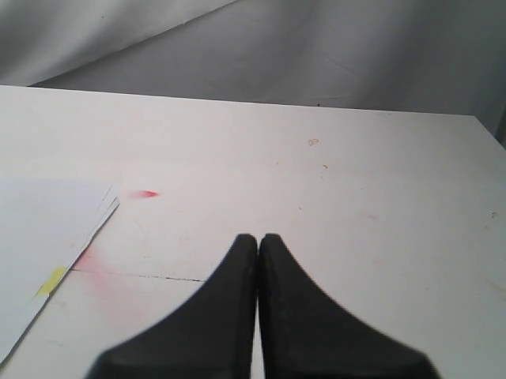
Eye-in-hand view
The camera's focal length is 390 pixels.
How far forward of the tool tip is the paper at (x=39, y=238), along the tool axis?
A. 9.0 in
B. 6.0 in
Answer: A
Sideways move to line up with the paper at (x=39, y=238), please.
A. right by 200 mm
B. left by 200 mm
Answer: B
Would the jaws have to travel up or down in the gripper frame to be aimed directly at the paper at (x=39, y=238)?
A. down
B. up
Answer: A
